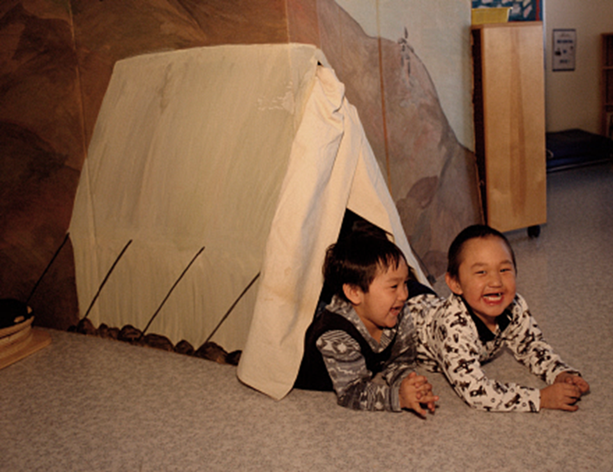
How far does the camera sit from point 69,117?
7.06 feet

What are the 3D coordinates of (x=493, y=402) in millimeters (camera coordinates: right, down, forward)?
(447, 399, 1433)

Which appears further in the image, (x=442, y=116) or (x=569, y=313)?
(x=442, y=116)

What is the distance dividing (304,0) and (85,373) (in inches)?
52.4

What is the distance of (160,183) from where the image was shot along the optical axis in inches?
77.8

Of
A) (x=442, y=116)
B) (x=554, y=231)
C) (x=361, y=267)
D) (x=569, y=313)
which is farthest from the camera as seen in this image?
(x=554, y=231)

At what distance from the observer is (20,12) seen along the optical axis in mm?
2129

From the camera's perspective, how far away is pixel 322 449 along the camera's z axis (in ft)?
4.51

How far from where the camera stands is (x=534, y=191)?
9.43 feet

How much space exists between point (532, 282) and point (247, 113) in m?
1.32

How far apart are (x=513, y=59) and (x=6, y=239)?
228 centimetres

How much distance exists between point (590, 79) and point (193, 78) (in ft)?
18.1

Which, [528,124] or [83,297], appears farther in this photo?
[528,124]

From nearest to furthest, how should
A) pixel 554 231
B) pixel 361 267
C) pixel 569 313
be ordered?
pixel 361 267, pixel 569 313, pixel 554 231

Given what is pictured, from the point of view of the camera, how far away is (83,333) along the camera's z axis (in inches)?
89.0

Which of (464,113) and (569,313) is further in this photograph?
(464,113)

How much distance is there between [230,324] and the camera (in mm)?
1882

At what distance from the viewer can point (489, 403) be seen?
1.43m

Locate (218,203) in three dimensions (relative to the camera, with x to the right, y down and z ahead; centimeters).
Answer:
(-27, -10, 186)

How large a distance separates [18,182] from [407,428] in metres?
1.69

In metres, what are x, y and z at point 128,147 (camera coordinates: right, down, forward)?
(-0.61, -0.30, 2.05)

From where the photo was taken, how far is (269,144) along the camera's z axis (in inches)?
68.4

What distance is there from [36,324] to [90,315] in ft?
1.01
